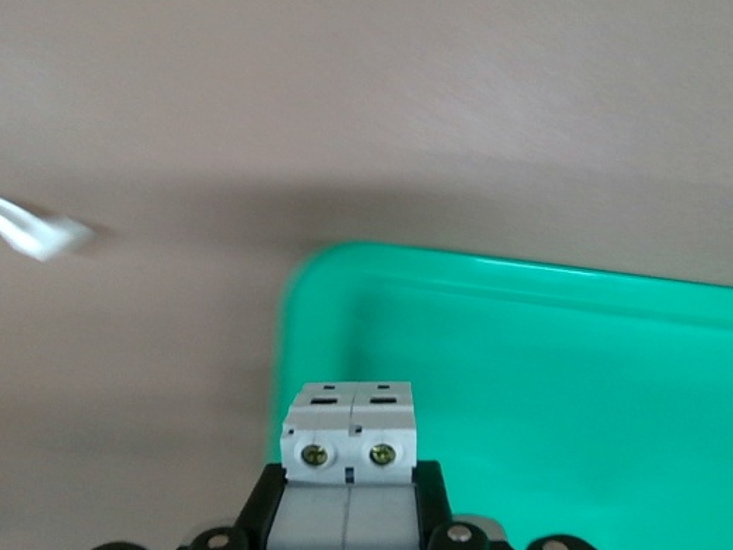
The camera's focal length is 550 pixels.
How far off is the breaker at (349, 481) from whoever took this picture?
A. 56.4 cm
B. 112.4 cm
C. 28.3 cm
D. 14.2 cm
D. 14.2 cm

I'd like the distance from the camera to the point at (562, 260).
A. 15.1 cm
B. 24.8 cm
B. 24.8 cm

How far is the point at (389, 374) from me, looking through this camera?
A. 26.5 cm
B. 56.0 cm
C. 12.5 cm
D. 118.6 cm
A. 26.5 cm

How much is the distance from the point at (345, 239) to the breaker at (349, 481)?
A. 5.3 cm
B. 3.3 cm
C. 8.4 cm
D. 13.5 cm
D. 13.5 cm

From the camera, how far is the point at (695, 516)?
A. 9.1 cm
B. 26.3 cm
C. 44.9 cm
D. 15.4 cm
B. 26.3 cm

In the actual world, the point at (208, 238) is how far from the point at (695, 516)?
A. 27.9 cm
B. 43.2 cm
A. 27.9 cm

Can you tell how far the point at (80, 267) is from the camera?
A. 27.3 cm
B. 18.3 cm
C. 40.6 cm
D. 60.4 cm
A. 27.3 cm

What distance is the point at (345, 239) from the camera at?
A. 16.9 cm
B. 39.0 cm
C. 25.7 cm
C. 25.7 cm

